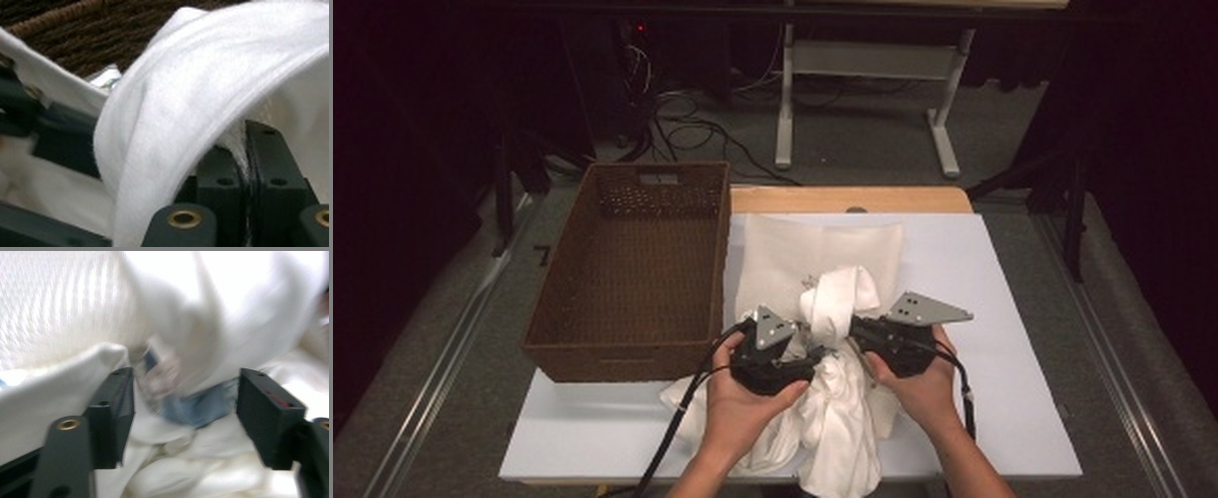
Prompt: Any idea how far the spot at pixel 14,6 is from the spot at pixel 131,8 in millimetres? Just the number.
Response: 271

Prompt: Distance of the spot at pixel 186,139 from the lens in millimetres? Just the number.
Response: 88

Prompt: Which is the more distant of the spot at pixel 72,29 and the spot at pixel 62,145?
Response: spot at pixel 72,29

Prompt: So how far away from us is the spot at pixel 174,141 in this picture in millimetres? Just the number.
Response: 89

